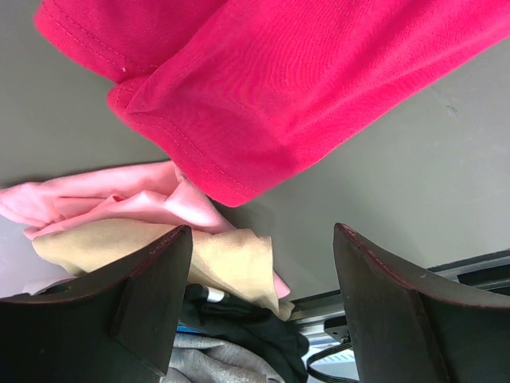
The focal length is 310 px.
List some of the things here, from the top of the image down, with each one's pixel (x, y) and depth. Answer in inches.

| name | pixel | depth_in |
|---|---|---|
| red cloth | [245, 96] | 5.9 |
| pink cloth | [154, 192] | 8.5 |
| beige cloth | [239, 262] | 8.5 |
| black cloth | [233, 319] | 9.0 |
| gray cloth | [194, 358] | 8.7 |

